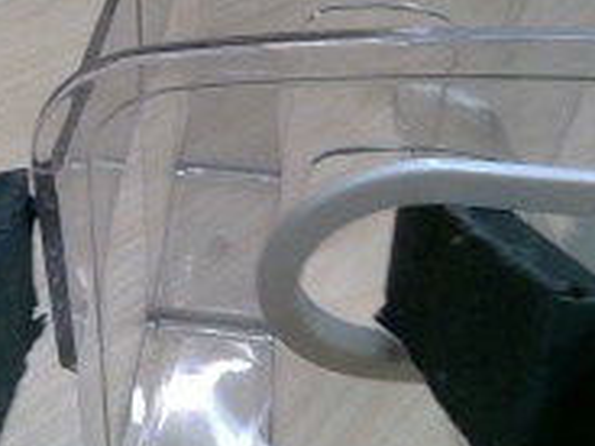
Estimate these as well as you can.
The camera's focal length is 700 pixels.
How far away does pixel (451,253) sit from the point where this was shot?
9.2cm.
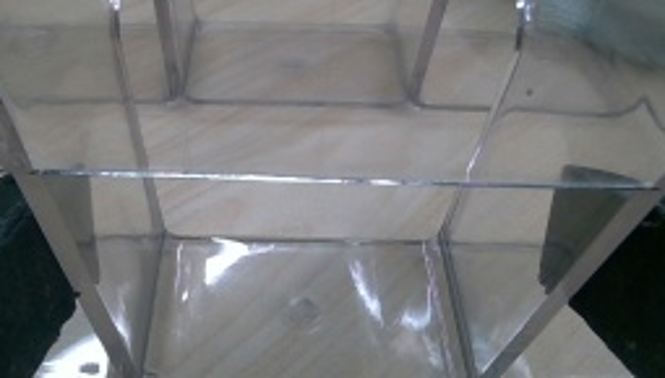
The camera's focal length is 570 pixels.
How far away does pixel (225,353) sit from the point where this was shot?
14.3cm.
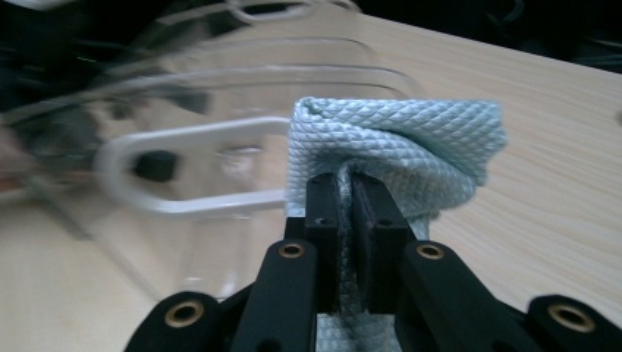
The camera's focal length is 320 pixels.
How far away does the pale blue cloth seen at (395,150) sit from the point where this was shot?
9.3cm.
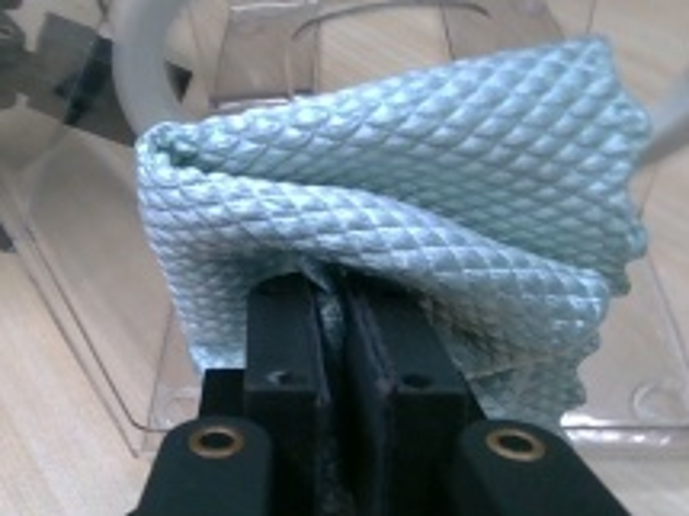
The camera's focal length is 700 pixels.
How far away does the bunched cloth seen at (411,184) sit from the point where this was shot?
9.6cm.
